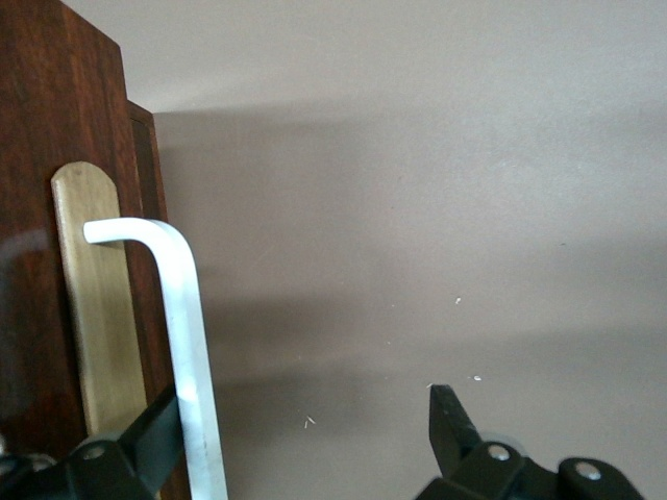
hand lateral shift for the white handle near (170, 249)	1.7in left
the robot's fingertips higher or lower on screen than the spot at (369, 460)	higher
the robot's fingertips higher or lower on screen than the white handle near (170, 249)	lower
